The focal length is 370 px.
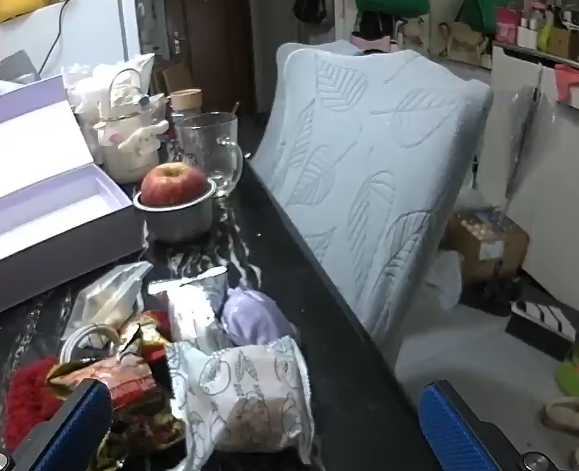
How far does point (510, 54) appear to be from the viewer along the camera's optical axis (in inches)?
51.19

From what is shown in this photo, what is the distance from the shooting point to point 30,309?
1.047 feet

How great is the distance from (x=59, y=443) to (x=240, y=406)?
0.123 meters

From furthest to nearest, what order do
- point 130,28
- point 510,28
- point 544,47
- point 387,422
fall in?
point 510,28 → point 544,47 → point 130,28 → point 387,422

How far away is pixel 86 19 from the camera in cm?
93.6

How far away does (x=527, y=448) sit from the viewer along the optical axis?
0.830 meters

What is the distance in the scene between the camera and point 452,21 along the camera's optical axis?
1.965 meters

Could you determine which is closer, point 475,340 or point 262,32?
point 475,340

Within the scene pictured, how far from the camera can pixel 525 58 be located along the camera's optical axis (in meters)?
1.228

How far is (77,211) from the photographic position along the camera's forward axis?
19.73 inches

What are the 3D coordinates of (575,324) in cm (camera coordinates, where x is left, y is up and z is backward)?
(-107.7, -29.5, -106.5)

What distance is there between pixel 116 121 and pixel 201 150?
0.572ft

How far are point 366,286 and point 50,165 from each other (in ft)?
1.679

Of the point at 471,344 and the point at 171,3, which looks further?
the point at 171,3

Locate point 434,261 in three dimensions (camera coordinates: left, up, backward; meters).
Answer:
(-0.608, -0.101, -1.482)

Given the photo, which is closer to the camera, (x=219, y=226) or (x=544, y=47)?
(x=219, y=226)

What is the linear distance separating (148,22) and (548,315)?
12.918ft

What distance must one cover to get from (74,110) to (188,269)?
1.566ft

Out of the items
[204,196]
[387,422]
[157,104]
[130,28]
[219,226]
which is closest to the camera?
[387,422]

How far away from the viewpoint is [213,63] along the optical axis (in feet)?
11.963

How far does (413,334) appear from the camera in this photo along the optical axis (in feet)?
4.201

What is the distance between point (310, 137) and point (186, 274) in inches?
14.09

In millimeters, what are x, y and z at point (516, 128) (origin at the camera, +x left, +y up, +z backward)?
(-965, 474, -1337)
